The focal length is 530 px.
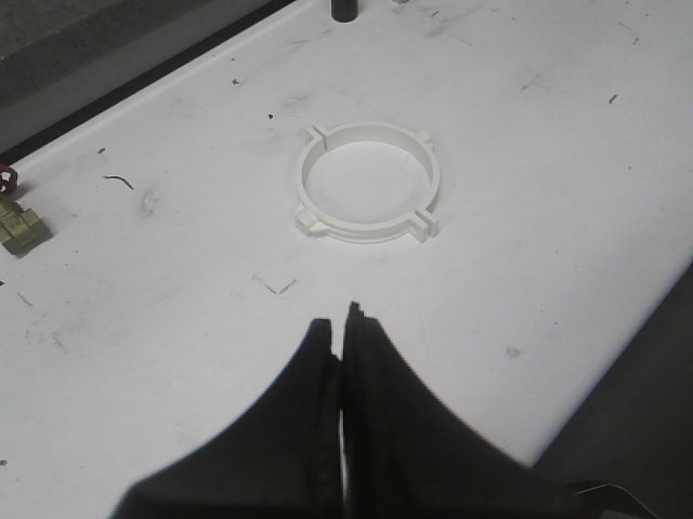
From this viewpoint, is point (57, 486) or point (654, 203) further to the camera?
point (654, 203)

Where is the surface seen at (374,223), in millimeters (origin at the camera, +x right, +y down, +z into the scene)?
(21, -10, 424)

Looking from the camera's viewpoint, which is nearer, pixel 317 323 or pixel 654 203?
pixel 317 323

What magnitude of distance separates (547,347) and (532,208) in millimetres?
124

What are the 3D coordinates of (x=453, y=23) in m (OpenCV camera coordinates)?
(0.116, -0.234, 0.588)

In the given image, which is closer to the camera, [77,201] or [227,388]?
[227,388]

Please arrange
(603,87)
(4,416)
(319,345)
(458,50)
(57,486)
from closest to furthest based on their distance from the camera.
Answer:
(319,345) → (57,486) → (4,416) → (603,87) → (458,50)

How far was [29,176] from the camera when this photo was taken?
482 mm

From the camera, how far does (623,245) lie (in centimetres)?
42.5

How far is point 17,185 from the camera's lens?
0.48 m

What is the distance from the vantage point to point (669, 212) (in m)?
0.44

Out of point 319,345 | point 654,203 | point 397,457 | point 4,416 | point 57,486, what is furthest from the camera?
point 654,203

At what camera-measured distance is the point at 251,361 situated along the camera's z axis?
0.38 meters

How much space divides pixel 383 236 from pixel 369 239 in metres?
0.01

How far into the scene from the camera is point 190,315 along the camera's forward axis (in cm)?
40.4

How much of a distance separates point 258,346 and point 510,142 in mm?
291

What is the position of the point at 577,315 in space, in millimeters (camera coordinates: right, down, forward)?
(170, 59, 394)

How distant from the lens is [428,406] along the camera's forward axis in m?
0.08

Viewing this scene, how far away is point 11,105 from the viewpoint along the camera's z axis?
1.518 feet

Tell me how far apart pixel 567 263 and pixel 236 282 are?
260 millimetres

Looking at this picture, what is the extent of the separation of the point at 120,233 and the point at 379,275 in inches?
8.65

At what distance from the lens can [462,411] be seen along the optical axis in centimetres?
35.9

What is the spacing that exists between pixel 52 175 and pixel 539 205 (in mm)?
430
